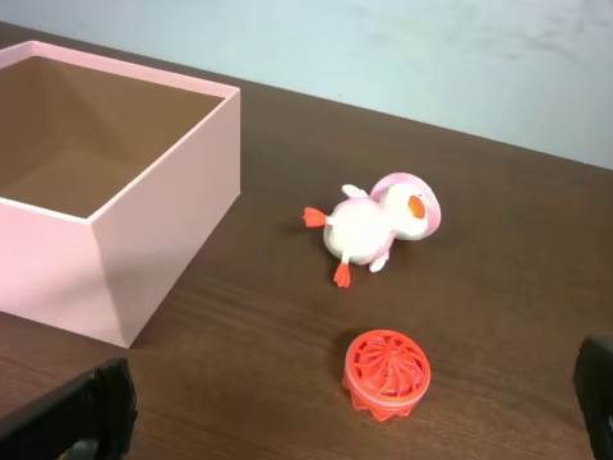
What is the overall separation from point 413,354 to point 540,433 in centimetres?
9.3

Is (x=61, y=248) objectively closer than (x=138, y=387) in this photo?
Yes

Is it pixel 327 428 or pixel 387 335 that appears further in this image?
pixel 387 335

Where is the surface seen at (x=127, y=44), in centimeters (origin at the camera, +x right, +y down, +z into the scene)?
(-27.3, -28.4, 64.8)

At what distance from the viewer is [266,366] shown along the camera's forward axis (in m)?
0.265

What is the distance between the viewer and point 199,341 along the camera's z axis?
0.274 m

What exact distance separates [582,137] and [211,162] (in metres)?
0.508

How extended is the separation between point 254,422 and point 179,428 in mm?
40

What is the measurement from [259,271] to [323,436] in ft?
0.438

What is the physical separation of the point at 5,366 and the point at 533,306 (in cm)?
36.9

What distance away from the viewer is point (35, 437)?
2.58 inches

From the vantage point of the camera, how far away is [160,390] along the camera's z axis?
24.6cm

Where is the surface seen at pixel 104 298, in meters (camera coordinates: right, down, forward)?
(-0.111, 0.038, 0.235)

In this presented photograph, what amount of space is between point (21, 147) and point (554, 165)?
0.603 m

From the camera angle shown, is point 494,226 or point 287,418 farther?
point 494,226

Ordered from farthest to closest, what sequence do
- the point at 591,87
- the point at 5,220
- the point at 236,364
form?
the point at 591,87, the point at 236,364, the point at 5,220

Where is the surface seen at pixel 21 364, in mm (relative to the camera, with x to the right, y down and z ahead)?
(-165, 78, 250)

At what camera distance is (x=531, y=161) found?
53.6 centimetres

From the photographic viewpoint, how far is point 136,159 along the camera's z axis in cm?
40.6

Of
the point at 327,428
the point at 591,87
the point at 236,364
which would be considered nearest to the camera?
the point at 327,428

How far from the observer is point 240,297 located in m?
0.305

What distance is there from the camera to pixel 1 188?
0.367 meters

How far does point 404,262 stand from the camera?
0.352 m
